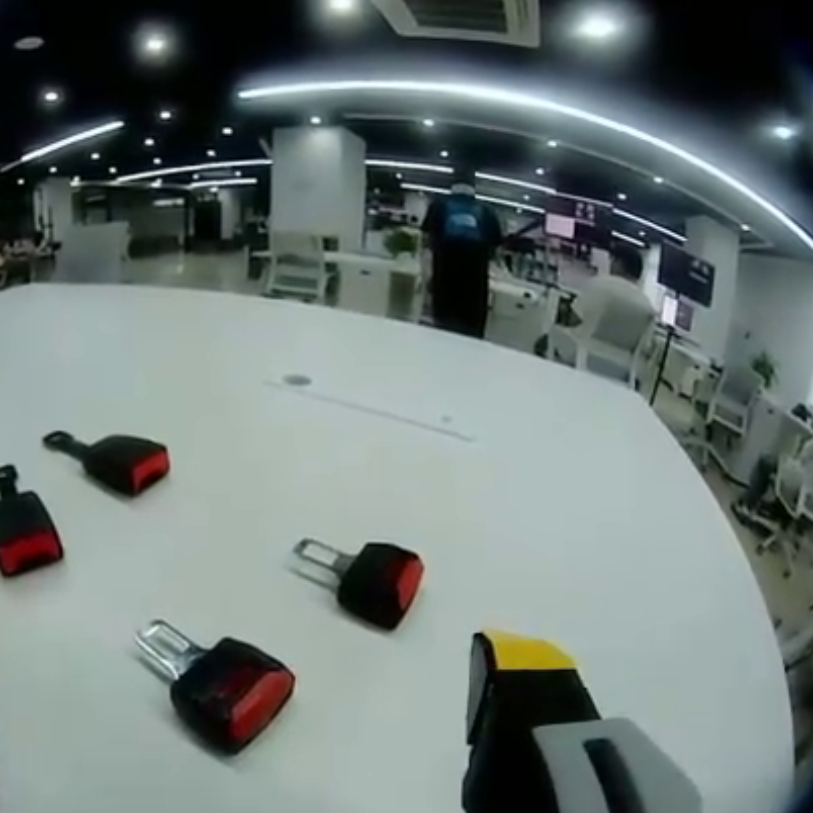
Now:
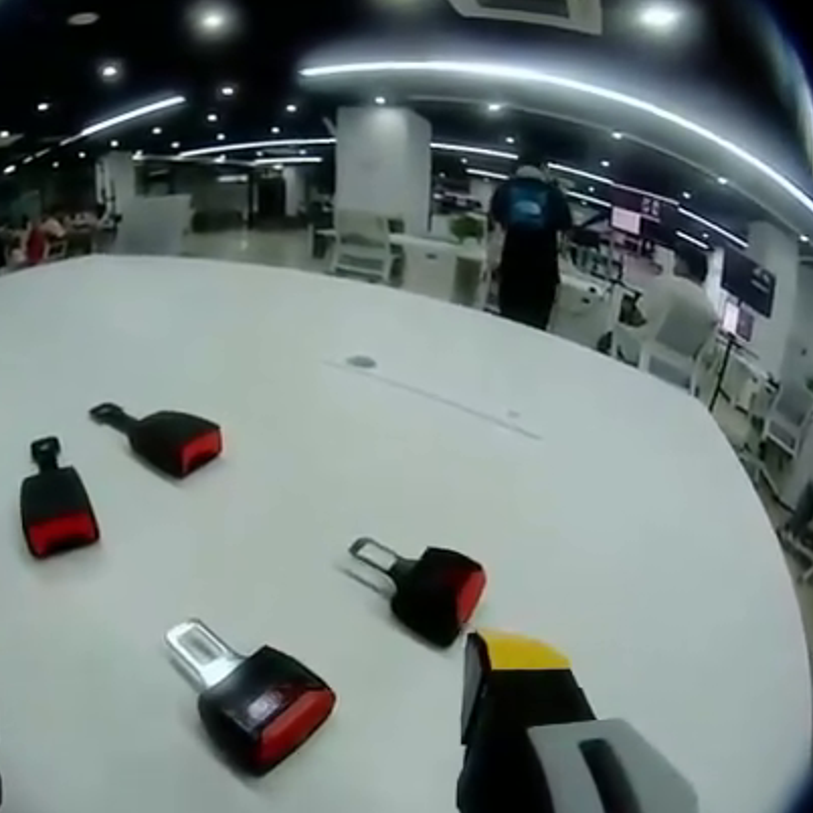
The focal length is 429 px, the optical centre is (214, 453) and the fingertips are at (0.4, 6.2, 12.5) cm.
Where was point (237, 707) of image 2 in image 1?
[206, 693]
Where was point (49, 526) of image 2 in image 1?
[17, 547]
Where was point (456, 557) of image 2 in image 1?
[392, 549]
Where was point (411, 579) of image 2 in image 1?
[353, 572]
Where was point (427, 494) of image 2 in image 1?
[366, 497]
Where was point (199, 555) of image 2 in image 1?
[156, 564]
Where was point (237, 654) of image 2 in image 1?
[200, 647]
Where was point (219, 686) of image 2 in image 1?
[187, 676]
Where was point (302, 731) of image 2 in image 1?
[268, 709]
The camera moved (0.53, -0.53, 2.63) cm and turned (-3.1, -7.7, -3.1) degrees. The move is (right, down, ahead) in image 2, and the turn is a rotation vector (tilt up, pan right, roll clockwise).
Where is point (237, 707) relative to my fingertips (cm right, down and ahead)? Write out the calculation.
Match in image 1: (206, 693)
Lens distortion: too large to triangulate
Estimated depth ~ 15.8 cm
Right of the camera ~ 1.0 cm
Down from the camera ~ 10.7 cm
From the fingertips = (right, down, depth) - fingertips = (1.0, 10.7, 15.8) - (0.4, 6.2, 12.5) = (0.6, 4.5, 3.3) cm
Between the fingers? no
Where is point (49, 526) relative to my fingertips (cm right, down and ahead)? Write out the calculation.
Match in image 1: (17, 547)
Lens distortion: too large to triangulate
Estimated depth ~ 26.3 cm
Right of the camera ~ -10.8 cm
Down from the camera ~ 4.8 cm
From the fingertips = (right, down, depth) - fingertips = (-10.8, 4.8, 26.3) - (0.4, 6.2, 12.5) = (-11.2, -1.4, 13.8) cm
Between the fingers? no
